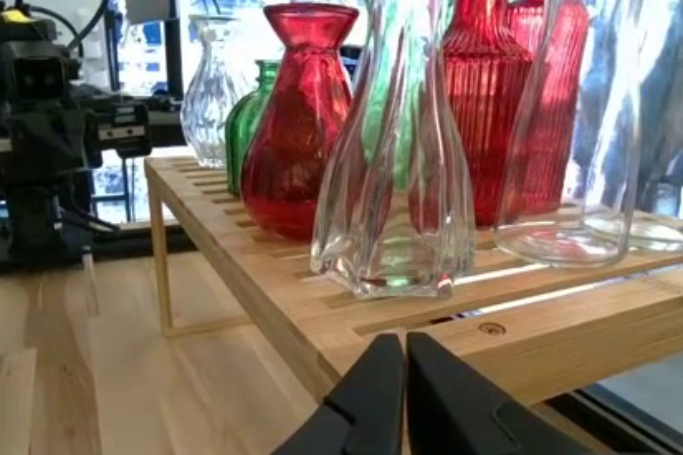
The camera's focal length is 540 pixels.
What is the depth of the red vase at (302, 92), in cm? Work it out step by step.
True span ≈ 10.3 cm
Opposite edges: (282, 236), (315, 3)
Span in pixels = √((315 − 282)² + (236 − 3)²) = 235 px
Distance from the camera = focal length × true span ÷ span in pixels = 540 × 10.3 ÷ 235 = 23.7 cm
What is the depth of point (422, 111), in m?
0.181
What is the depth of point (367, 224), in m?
0.189
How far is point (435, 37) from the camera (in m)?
0.177
